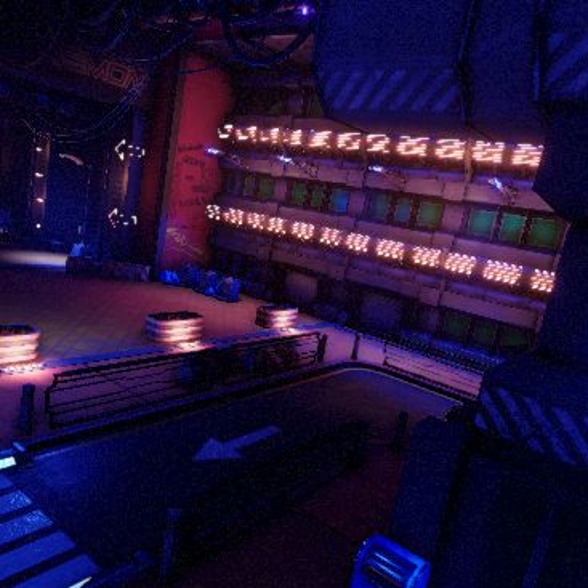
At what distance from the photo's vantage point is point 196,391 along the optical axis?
557 inches

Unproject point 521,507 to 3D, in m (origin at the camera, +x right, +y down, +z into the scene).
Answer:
(3.01, 2.83, 6.79)

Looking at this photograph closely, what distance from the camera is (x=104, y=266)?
2781cm

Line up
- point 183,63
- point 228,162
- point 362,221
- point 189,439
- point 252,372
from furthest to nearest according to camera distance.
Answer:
point 228,162 → point 183,63 → point 362,221 → point 252,372 → point 189,439

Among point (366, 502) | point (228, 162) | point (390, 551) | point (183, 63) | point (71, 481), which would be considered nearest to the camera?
point (390, 551)

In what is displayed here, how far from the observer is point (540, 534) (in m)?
6.48

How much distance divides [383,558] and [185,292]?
22207 mm

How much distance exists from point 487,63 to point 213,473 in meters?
8.93

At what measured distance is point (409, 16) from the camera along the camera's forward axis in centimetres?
860

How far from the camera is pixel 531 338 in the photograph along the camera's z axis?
2151 centimetres

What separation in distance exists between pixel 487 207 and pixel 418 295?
15.8 ft

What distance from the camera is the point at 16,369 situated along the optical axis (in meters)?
13.5

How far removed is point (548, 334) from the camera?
735 cm

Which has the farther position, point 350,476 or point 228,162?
point 228,162

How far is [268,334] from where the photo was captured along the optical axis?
864 inches

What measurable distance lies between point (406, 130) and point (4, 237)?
31840mm

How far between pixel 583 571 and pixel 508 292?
16.8 meters

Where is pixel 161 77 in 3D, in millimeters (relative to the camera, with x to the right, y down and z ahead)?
(-7301, -11774, 28206)

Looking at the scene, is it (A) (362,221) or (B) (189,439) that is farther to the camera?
(A) (362,221)

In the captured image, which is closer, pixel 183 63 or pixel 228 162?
pixel 183 63

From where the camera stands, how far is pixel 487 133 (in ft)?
31.5

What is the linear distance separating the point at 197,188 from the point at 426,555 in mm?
25903

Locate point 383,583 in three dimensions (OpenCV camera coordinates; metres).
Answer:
(1.19, 3.86, 6.73)
